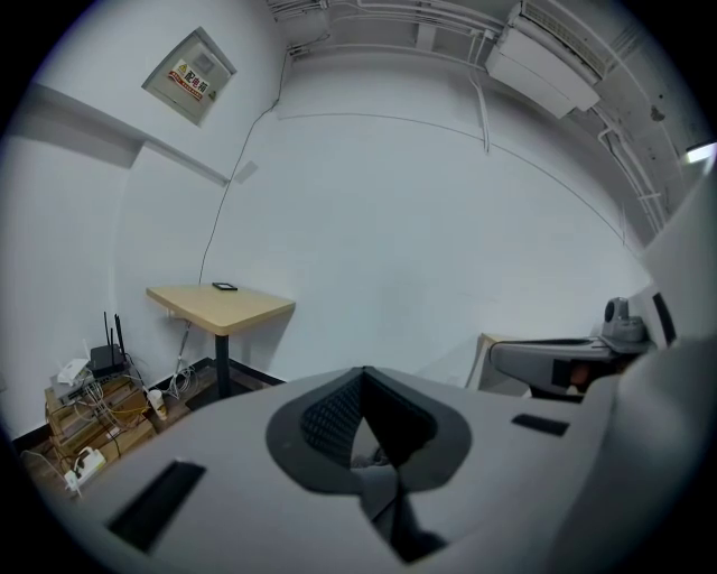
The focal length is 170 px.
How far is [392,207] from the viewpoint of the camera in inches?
34.74

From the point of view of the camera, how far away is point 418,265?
2.933 feet

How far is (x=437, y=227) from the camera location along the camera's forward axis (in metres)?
0.87

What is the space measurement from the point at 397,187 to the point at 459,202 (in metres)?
0.38

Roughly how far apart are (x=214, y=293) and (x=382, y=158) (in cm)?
119.0

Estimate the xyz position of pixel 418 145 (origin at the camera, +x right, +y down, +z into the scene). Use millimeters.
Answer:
(365, -877, 835)

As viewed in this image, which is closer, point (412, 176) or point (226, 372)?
point (226, 372)

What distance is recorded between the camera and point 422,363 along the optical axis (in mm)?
925

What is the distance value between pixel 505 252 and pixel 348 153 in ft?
3.75

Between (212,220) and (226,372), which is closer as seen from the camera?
(226,372)

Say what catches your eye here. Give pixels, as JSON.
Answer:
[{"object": "clothing", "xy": [376, 462]}]

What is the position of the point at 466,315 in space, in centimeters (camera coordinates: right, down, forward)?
(62.8, 17.1, 88.7)

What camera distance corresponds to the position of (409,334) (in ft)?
3.02

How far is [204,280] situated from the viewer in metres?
0.98

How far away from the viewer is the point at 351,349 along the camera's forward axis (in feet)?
3.13

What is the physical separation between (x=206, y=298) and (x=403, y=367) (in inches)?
42.67

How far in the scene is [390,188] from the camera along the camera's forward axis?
0.87m
